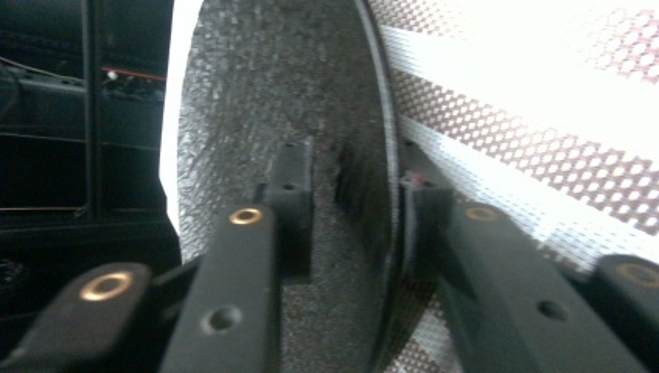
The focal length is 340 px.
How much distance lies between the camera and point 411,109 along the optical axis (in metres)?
0.117

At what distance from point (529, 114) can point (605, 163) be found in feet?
0.069

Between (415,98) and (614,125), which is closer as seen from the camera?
(614,125)

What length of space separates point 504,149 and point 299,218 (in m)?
0.059

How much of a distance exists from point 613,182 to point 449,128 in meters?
0.042

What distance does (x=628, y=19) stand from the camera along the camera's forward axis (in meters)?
0.072

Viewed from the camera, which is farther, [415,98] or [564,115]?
[415,98]

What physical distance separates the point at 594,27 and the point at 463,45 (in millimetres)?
33

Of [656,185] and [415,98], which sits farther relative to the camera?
[415,98]

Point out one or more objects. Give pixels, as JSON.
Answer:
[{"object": "plate", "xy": [257, 94]}]

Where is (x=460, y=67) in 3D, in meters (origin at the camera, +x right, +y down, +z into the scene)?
(0.040, -0.036, 0.102)

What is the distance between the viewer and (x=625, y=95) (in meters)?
0.072

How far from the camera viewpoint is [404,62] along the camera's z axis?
12.0cm

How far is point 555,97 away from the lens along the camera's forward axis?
8.2cm

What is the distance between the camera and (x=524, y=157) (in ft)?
0.291

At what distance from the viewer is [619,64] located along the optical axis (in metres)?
0.073

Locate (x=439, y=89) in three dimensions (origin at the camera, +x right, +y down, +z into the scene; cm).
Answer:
(3.5, -3.2, 10.9)

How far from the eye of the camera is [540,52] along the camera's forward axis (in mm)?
85
